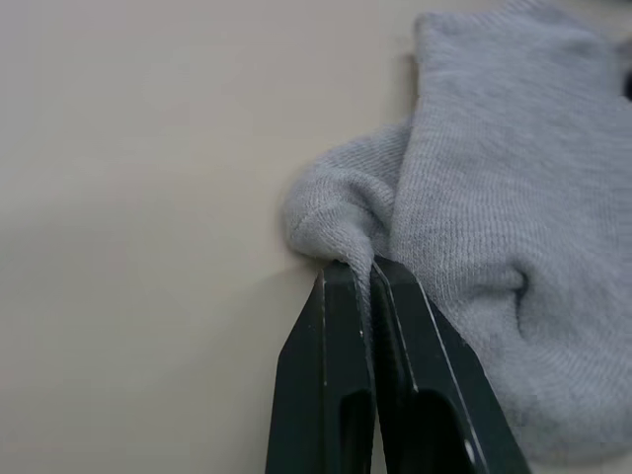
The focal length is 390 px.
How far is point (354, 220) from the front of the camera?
9.5cm

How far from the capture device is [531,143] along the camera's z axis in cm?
12.1

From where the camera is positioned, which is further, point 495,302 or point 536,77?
point 536,77

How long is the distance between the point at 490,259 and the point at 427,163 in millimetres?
30

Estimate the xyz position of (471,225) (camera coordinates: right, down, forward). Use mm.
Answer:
(38, -3, 93)

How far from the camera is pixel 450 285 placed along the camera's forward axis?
0.285 feet

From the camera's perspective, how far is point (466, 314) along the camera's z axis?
87mm

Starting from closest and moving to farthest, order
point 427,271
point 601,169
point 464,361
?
point 464,361
point 427,271
point 601,169

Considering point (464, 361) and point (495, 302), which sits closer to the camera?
point (464, 361)

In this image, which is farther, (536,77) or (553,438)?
(536,77)

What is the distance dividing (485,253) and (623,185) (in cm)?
6.8

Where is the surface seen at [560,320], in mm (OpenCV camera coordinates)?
(57, 20, 89)

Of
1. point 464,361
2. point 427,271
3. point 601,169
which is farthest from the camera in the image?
point 601,169

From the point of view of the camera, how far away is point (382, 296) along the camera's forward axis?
0.074 meters

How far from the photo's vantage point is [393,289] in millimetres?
74

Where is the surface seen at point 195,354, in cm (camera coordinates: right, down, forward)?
(-2.8, 2.8, 9.0)

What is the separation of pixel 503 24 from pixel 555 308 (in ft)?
0.377

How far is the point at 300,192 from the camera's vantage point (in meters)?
0.102

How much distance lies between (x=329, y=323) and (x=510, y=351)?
4.6cm

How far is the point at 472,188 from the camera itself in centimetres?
10.1

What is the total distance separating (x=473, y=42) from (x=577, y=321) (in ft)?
0.341

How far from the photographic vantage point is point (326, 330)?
6.5 cm
